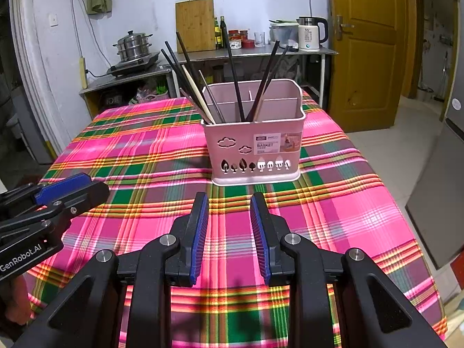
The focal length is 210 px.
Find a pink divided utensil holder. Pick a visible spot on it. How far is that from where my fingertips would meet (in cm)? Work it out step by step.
Where the fingertips would meet: at (229, 205), depth ~ 12.9 cm
Pink divided utensil holder: at (260, 152), depth ~ 30.8 cm
Forward = object depth - fingertip depth = 30.8 - 12.9 = 17.9 cm
Right of the fingertips ~ 4.6 cm
Down from the fingertips ~ -2.9 cm
Distance = sqrt(forward**2 + right**2 + down**2) = sqrt(17.9**2 + 4.6**2 + (-2.9)**2) = 18.7 cm
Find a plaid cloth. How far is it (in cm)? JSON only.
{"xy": [149, 152], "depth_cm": 44.4}
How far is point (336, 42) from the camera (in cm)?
123.6
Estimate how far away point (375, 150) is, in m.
1.420
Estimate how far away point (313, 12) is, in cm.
143.1
